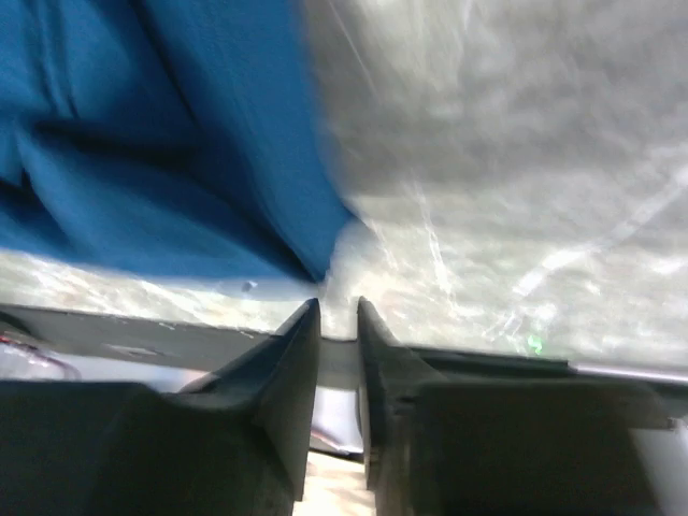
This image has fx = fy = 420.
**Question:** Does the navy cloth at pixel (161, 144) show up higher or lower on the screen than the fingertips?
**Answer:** Higher.

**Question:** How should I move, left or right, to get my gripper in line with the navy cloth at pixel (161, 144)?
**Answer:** Left.

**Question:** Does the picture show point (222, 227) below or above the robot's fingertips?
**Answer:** Above.

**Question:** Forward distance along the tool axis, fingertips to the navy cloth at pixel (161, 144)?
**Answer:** 0.053m.

